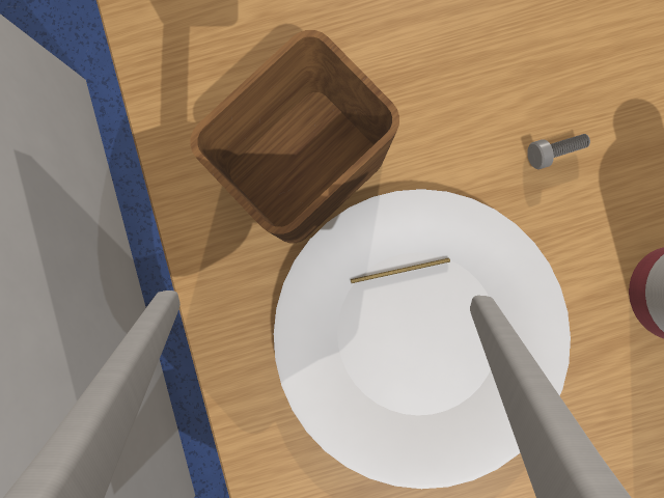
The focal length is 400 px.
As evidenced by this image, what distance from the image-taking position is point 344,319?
10.82 inches

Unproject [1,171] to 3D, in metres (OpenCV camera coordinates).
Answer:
(-0.530, -0.124, 0.648)

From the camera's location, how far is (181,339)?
0.985 meters

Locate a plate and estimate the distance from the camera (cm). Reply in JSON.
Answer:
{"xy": [413, 336], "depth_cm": 27.4}

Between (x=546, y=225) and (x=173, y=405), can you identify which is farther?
(x=173, y=405)

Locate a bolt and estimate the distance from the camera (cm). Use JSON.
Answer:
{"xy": [547, 151], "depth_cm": 26.5}

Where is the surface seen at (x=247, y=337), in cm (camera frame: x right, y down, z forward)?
(-5.8, 6.1, 27.8)

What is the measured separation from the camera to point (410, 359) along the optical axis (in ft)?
0.896

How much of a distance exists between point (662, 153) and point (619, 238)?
68 millimetres

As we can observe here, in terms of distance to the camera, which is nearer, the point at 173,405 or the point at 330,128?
the point at 330,128

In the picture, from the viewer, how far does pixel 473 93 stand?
0.287 m

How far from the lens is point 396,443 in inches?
10.37

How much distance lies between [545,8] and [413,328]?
0.811ft

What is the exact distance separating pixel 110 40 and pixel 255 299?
0.213m

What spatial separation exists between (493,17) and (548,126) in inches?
3.46

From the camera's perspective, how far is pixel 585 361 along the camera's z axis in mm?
276

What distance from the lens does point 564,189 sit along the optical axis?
0.929 feet

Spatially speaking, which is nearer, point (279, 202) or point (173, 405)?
point (279, 202)

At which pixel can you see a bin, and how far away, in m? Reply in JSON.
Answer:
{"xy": [298, 136], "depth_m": 0.283}

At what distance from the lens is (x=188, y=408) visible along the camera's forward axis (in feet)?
3.202
